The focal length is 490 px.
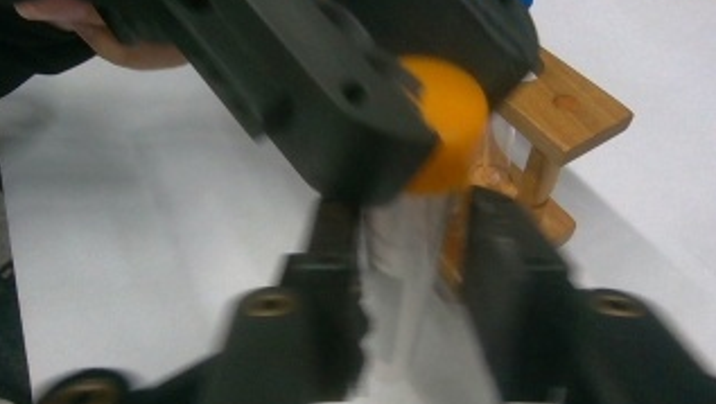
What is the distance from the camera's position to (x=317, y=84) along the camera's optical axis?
0.200 ft

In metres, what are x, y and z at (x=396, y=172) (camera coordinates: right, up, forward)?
(0.005, 0.004, 0.066)

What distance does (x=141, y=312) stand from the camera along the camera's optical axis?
0.234 metres

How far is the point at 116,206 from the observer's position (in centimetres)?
27.4

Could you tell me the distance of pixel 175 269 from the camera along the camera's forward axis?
247 millimetres

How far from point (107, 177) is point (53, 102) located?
0.090m

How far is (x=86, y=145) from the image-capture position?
30.5 centimetres

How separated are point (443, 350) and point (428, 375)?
0.52 inches

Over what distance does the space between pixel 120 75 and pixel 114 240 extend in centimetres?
14.3

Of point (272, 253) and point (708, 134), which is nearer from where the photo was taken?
point (272, 253)

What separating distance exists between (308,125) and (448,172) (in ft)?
0.077

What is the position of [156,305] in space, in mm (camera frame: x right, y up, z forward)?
(-96, -50, 236)

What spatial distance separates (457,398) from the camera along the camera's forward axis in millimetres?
203

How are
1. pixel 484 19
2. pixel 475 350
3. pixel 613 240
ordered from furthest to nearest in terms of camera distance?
pixel 613 240
pixel 475 350
pixel 484 19

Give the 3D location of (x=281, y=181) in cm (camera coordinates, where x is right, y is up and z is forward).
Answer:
(-4.3, 1.1, 27.9)

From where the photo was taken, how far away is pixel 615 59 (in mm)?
328

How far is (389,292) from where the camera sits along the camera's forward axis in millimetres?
95

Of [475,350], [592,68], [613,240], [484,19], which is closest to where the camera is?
[484,19]

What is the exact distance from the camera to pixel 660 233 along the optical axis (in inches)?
9.65

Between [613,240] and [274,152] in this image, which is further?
[274,152]

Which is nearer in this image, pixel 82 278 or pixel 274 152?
pixel 82 278

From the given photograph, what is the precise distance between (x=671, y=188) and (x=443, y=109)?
0.243 m
